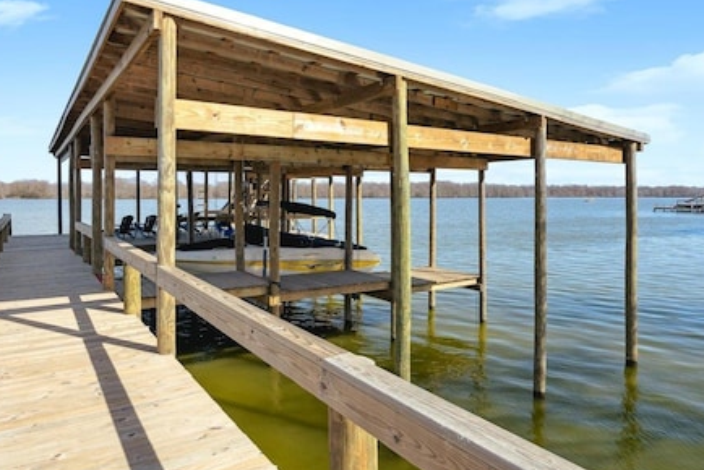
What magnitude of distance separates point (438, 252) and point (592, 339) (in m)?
16.6

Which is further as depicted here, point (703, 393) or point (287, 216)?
point (287, 216)

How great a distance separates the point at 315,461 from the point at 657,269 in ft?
71.4

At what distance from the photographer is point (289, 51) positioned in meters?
5.81

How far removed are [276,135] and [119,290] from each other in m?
7.13

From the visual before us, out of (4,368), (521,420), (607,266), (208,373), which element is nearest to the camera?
(4,368)

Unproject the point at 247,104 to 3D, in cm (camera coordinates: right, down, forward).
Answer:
(-207, -257, 930)

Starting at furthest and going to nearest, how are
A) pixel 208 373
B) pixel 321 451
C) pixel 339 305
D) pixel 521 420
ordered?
pixel 339 305, pixel 208 373, pixel 521 420, pixel 321 451

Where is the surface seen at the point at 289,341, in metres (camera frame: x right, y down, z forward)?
(-0.31, 0.51, 2.35)

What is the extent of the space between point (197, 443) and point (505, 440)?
242 cm

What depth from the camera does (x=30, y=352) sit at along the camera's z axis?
185 inches

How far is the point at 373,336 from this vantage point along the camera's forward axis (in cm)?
1214

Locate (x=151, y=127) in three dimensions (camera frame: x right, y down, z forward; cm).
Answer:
(-487, -262, 1130)

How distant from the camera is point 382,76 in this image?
23.0 feet

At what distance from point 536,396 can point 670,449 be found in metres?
1.93

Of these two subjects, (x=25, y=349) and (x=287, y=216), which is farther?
(x=287, y=216)

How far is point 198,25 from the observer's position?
5.09m

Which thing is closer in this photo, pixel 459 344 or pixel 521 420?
pixel 521 420

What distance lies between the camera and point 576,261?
81.1 feet

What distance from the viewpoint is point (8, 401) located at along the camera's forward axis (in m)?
3.65

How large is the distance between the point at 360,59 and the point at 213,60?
2.31 m

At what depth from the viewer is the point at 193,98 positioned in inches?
353

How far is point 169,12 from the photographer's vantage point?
466cm
